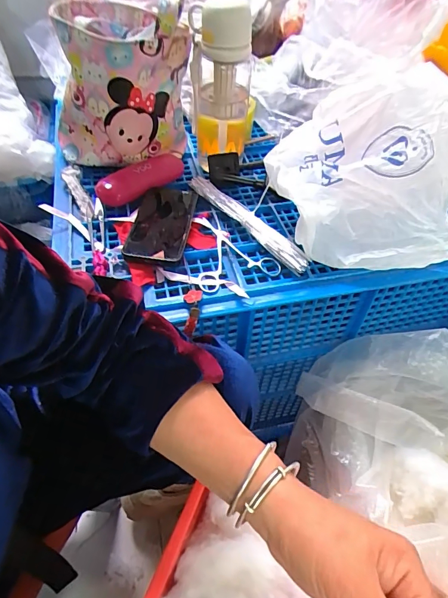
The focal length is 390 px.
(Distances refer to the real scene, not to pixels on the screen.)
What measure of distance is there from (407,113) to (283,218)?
0.685ft

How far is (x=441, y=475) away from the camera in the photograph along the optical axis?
0.506 m

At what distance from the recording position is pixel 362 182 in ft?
1.595

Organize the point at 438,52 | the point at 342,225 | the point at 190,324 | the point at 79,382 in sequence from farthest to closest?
the point at 438,52 > the point at 342,225 > the point at 190,324 > the point at 79,382

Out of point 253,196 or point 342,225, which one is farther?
point 253,196

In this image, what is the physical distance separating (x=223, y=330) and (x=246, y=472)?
0.826 ft

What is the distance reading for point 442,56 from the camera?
844 mm

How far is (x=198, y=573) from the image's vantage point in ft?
1.254

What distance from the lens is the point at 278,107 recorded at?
0.677 metres

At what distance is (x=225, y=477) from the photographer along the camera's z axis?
0.949 feet

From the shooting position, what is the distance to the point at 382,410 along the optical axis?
513mm

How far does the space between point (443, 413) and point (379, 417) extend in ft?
0.318

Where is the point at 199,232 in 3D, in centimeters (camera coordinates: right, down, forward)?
(-3.6, -9.6, 56.6)

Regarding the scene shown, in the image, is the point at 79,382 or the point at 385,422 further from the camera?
the point at 385,422

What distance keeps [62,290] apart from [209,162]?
424 millimetres

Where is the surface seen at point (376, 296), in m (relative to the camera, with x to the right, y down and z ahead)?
(0.213, -0.003, 0.546)

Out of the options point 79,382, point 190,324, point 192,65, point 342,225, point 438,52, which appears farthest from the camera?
point 438,52

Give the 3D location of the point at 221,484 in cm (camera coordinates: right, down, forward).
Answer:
(-0.2, 14.2, 29.1)

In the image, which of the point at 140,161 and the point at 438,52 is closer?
the point at 140,161

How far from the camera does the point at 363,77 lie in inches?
21.27

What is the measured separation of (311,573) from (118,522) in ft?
2.125

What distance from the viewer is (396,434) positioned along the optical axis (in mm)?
525

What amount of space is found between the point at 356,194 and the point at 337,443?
13.37 inches
